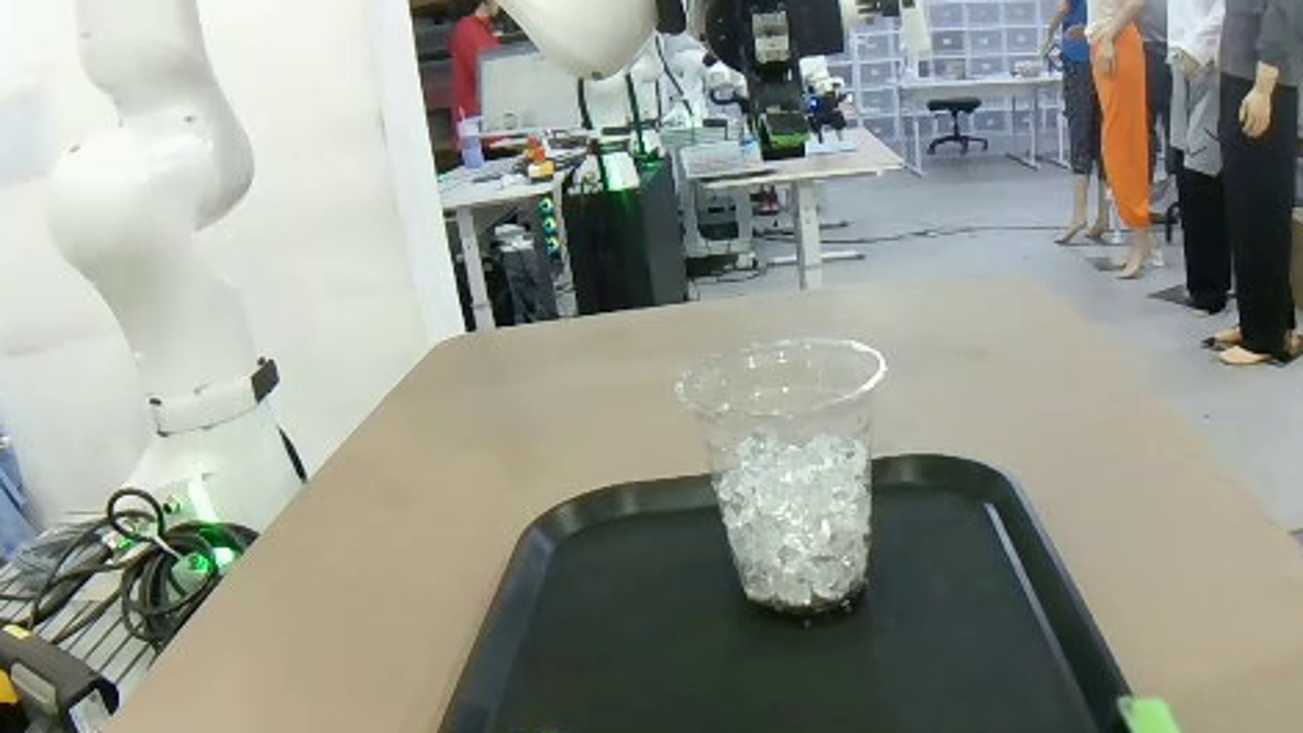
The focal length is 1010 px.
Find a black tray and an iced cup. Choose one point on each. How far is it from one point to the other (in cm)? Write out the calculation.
Black tray: pixel (726, 723), depth ≈ 36.1 cm
Iced cup: pixel (811, 463), depth ≈ 38.6 cm
Gap across the image ≈ 10.1 cm
Depth gap = 38.6 − 36.1 = 2.5 cm
Total distance = √(gap across the image² + depth gap²) = √(10.1² + 2.5²) = 10.4 cm
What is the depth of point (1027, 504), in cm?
46.2
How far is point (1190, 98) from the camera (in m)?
3.47
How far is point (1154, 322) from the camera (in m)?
3.70
